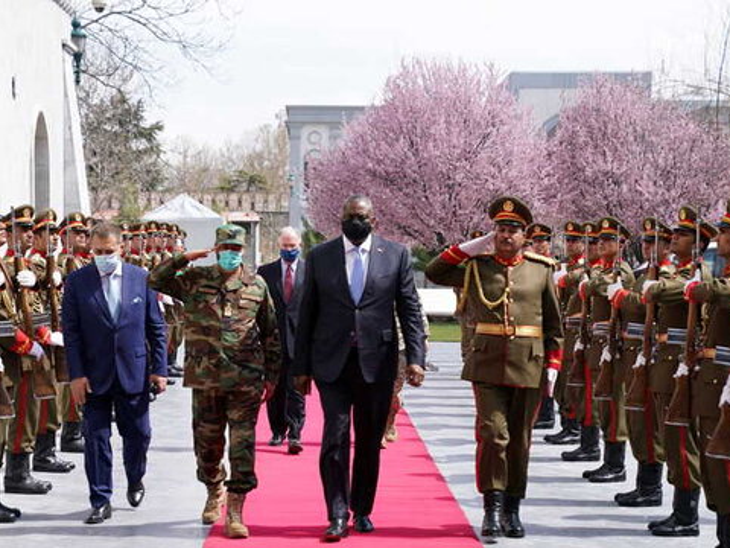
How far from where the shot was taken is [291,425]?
1231 centimetres

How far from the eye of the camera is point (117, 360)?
8.88 m

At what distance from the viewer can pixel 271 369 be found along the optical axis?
28.1 feet

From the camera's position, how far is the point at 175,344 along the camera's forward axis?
19568mm

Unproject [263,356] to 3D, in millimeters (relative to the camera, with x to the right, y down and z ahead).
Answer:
(-689, 565, 8558)

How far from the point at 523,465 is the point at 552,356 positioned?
0.81m

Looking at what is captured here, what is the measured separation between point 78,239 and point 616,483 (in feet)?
19.3

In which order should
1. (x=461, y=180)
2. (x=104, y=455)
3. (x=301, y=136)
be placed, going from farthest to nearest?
(x=301, y=136)
(x=461, y=180)
(x=104, y=455)

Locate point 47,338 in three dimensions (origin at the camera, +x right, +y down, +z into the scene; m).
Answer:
(-2.59, 0.53, 10.21)

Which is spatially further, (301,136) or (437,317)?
(301,136)

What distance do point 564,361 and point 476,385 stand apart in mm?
4630

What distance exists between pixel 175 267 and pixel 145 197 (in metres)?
60.1

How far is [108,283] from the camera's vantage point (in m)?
9.05

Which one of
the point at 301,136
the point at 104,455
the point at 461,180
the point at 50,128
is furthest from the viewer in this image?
the point at 301,136

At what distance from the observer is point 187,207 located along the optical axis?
35.7 meters

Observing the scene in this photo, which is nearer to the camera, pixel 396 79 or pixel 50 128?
pixel 50 128

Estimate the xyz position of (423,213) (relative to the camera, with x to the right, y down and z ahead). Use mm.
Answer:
(1751, -1797, 37669)

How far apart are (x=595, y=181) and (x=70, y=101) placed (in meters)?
18.3

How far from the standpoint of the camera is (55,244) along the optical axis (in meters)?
12.4

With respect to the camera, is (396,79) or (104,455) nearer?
(104,455)

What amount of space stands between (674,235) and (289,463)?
14.4 feet

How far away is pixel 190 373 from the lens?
8462 mm

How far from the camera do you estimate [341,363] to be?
8.23 meters
